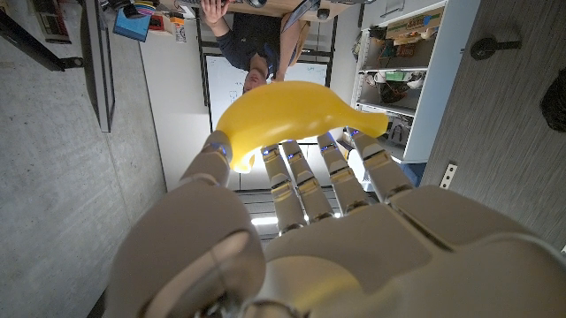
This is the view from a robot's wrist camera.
For the toy banana near [287, 109] versus the point at [95, 157], closer to the camera is the toy banana near [287, 109].
The depth of the point at [379, 57] is 1.995 metres.
Between the point at [383, 32] and the point at [65, 289], the greater distance from the camera belongs to the point at [383, 32].
